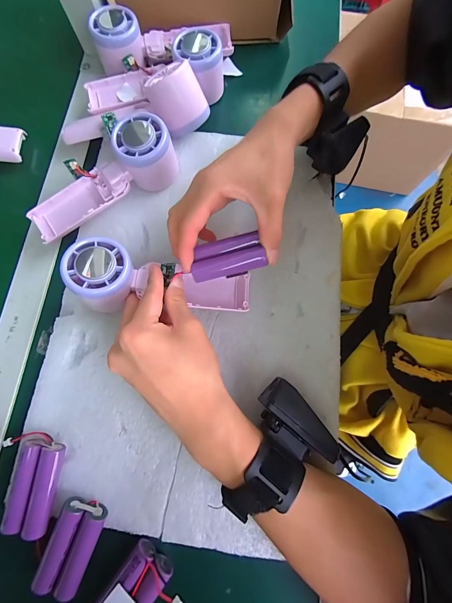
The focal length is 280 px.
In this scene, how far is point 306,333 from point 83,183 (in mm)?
277

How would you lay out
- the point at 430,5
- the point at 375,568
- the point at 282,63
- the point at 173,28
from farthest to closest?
1. the point at 282,63
2. the point at 173,28
3. the point at 430,5
4. the point at 375,568

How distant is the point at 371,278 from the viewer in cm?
38.8

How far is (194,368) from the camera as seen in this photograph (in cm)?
19.9

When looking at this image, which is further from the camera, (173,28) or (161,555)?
(173,28)

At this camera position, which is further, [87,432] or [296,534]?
[87,432]

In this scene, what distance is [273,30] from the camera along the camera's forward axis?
0.35 meters

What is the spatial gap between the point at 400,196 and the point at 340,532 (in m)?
1.22

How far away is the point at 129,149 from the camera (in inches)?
10.26

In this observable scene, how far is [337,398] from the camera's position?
0.26 metres

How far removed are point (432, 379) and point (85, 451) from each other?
29.8cm

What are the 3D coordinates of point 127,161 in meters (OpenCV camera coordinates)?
(-0.094, -0.136, 0.261)

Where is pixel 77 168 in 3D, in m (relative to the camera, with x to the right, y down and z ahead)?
(-0.152, -0.137, 0.279)

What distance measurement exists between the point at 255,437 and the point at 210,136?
0.31 m

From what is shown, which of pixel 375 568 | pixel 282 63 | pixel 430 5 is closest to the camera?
pixel 375 568

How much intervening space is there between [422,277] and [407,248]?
41mm

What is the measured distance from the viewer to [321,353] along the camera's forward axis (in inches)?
10.56

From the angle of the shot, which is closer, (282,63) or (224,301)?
(224,301)

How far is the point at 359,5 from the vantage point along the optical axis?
1.27m

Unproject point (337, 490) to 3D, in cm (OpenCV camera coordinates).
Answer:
(8.4, 14.2, 21.5)

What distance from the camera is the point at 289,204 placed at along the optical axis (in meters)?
0.30

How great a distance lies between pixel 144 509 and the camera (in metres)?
0.24

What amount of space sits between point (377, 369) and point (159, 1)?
1.697 ft
